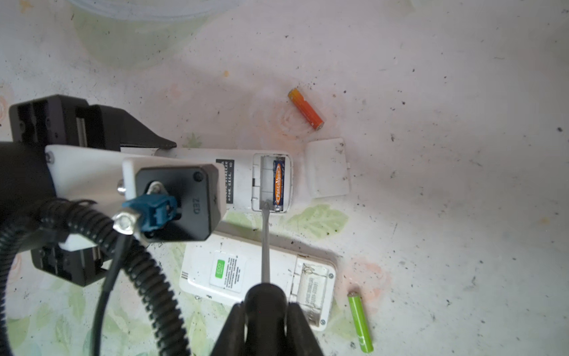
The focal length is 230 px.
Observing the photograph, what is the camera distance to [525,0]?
0.707ft

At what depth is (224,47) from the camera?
0.779 feet

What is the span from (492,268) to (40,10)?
550mm

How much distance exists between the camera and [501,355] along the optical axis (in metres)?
0.187

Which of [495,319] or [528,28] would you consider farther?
[528,28]

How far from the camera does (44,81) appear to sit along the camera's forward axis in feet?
0.841

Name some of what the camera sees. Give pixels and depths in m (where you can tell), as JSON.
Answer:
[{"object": "wider white remote", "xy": [256, 277]}, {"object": "orange label", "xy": [278, 182], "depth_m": 0.202}, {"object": "black screwdriver handle", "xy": [264, 304], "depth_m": 0.082}, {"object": "orange battery", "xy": [306, 110], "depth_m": 0.215}, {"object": "clear plastic container", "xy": [145, 9]}]

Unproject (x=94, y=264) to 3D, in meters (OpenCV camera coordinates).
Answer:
(-0.115, 0.048, 0.124)

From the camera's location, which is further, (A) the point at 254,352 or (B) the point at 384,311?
(B) the point at 384,311

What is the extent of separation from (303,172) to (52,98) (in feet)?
0.589

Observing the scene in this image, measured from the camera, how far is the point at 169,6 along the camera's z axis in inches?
9.82

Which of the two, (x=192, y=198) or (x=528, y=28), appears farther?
(x=528, y=28)

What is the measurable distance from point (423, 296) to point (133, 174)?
0.750 ft

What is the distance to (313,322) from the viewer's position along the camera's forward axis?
19.2 cm

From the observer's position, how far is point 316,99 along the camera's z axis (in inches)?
8.75

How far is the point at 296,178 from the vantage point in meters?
0.216

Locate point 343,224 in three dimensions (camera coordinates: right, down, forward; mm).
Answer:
(52, 40, 207)

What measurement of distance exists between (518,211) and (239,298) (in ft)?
0.783
